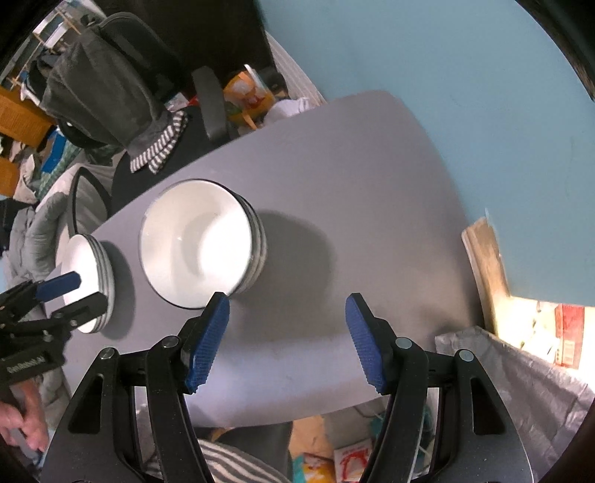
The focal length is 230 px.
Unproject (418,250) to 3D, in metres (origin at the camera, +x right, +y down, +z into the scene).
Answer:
(0.154, 0.011, 0.238)

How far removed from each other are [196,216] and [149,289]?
0.527ft

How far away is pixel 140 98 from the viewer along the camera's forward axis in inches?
18.28

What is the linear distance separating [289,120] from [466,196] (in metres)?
0.254

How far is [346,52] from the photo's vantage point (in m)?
0.305

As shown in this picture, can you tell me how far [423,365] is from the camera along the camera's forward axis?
2.41 inches

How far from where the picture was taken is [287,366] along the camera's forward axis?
0.813 feet

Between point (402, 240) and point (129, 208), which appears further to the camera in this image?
point (129, 208)

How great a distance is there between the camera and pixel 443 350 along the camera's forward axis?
0.199 metres

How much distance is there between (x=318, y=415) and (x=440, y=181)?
34.3 centimetres

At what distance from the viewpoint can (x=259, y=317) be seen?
26.0 cm

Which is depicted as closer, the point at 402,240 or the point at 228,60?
the point at 402,240

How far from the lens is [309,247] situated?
0.259m

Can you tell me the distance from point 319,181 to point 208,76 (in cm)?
39.7

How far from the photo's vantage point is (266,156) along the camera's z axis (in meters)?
0.280

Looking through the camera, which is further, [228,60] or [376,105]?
[228,60]

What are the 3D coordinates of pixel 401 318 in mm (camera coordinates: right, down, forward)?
(132, 91, 233)

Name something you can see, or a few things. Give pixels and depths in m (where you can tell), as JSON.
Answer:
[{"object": "grey table", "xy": [352, 204], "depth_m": 0.257}, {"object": "blue wall", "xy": [464, 92]}]
